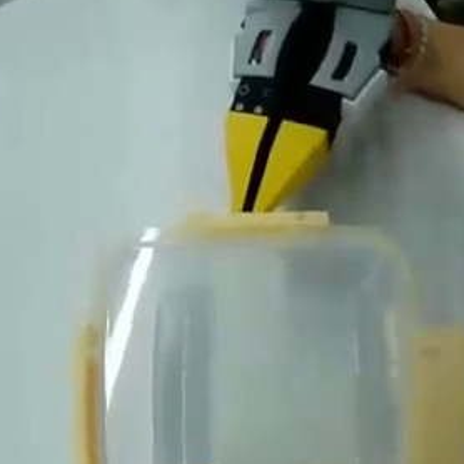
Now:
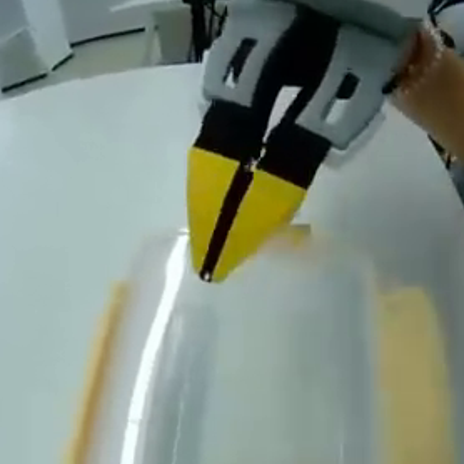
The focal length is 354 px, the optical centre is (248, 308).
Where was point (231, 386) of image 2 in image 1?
[234, 380]
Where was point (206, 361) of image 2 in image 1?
[204, 353]
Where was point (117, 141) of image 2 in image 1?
[68, 68]
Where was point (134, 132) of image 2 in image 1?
[87, 54]
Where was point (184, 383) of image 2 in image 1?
[184, 380]
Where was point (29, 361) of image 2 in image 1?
[17, 368]
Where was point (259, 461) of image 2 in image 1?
[270, 457]
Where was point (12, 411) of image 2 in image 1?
[16, 424]
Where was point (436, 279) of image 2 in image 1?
[458, 233]
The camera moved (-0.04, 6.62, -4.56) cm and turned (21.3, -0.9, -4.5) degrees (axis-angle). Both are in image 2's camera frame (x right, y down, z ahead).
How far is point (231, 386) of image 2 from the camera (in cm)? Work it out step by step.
Match in image 1: (234, 380)
Lens distortion: small
Corrected for the turn = (234, 380) rotated by (-21.3, 0.9, 4.5) degrees = (225, 534)
Parallax in y = 534 − 386 = 148 px
Pixels from centre = 534 − 308 = 226 px
Depth = (focal length × move down − pixels from centre × move ahead) ÷ parallax = (354 × 6.62 − 226 × (-4.56)) ÷ 148 = (2343.48 − (-1030.56)) ÷ 148 = 3374.04 ÷ 148 = 22.8 cm
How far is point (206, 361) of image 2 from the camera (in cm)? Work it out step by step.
Match in image 1: (204, 353)
Lens distortion: small
Corrected for the turn = (204, 353) rotated by (-21.3, 0.9, 4.5) degrees = (195, 496)
Parallax in y = 496 − 361 = 135 px
Pixels from centre = 496 − 308 = 188 px
Depth = (focal length × move down − pixels from centre × move ahead) ÷ parallax = (354 × 6.62 − 188 × (-4.56)) ÷ 135 = (2343.48 − (-857.28)) ÷ 135 = 3200.76 ÷ 135 = 23.7 cm
